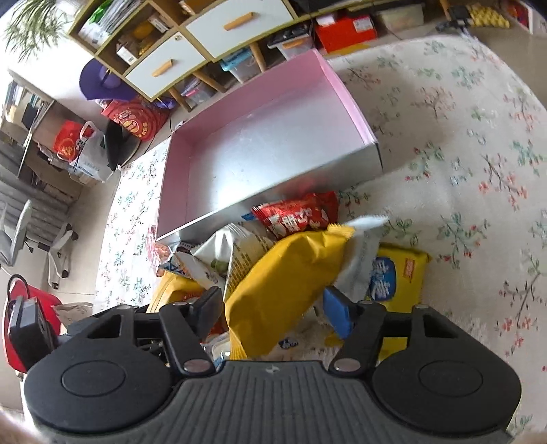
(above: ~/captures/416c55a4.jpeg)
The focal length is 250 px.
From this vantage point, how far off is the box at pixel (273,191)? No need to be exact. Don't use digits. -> Twenty-one centimetres.
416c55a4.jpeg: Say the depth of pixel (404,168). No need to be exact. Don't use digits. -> Twenty-one centimetres.
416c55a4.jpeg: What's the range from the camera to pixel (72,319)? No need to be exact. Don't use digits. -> Forty-seven centimetres.
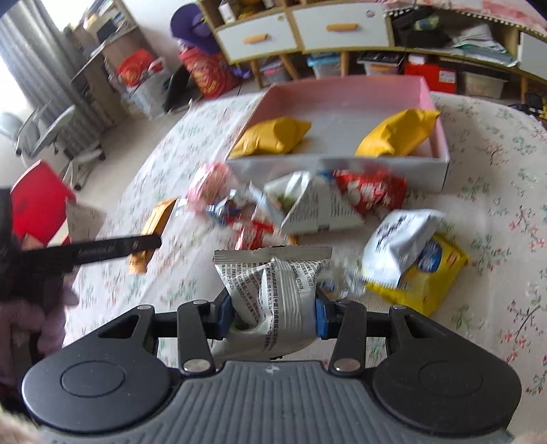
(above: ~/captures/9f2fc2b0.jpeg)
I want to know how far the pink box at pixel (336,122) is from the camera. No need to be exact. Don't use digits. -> Thirty-four centimetres.
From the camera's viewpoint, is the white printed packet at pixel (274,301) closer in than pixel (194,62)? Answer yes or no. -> Yes.
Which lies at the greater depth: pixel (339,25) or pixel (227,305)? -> Pixel (339,25).
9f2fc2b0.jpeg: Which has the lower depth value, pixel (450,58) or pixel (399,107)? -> Pixel (399,107).
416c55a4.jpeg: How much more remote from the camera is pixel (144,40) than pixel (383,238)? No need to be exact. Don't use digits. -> Sixty-one centimetres.
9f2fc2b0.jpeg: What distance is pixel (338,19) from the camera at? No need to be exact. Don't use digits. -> Seventy centimetres.
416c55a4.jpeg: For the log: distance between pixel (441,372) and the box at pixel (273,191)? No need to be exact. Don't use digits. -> Nineteen centimetres.
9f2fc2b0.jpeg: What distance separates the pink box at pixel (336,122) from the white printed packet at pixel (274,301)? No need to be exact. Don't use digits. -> Thirty-one centimetres.
